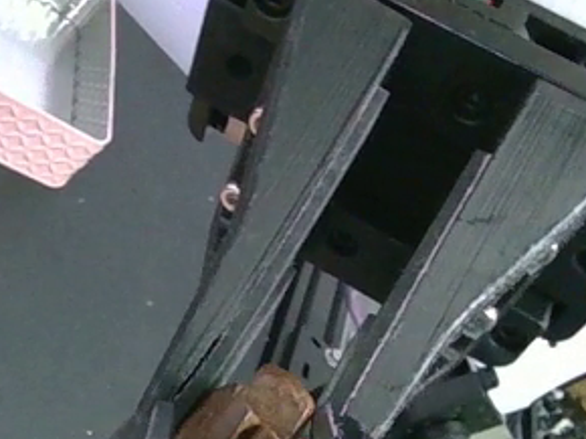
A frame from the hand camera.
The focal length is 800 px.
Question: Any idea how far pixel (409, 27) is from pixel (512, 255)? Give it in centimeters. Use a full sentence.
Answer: Pixel (409, 27) and pixel (512, 255) sit about 4.1 cm from each other.

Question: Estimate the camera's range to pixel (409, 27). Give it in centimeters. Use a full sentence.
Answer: The photo places pixel (409, 27) at a depth of 13.1 cm.

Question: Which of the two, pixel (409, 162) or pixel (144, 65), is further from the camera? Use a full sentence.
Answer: Of pixel (409, 162) and pixel (144, 65), the one farther from the camera is pixel (144, 65).

